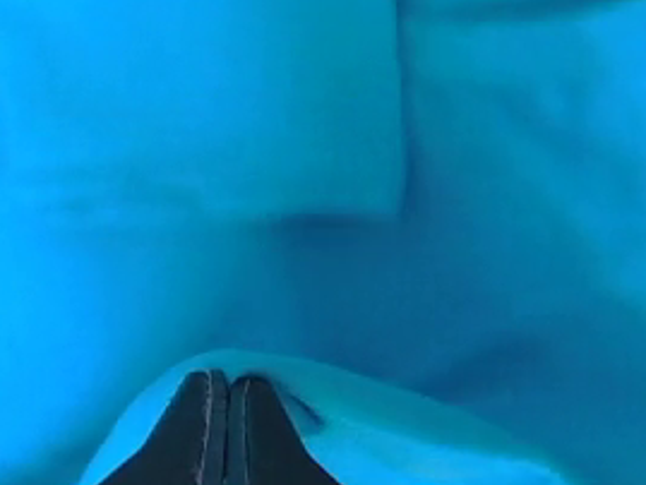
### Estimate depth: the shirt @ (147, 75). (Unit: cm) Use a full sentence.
In camera coordinates, the shirt @ (147, 75) has a depth of 24.6 cm.

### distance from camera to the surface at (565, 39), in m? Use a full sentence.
The surface at (565, 39) has a depth from the camera of 0.207 m.

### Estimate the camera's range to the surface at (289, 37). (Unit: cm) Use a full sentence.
The range from the camera to the surface at (289, 37) is 22.9 cm.

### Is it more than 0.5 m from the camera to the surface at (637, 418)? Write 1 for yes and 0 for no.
0

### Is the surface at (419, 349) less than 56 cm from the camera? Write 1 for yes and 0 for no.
1

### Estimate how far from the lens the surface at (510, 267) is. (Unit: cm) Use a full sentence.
The surface at (510, 267) appears at a camera distance of 23.3 cm.

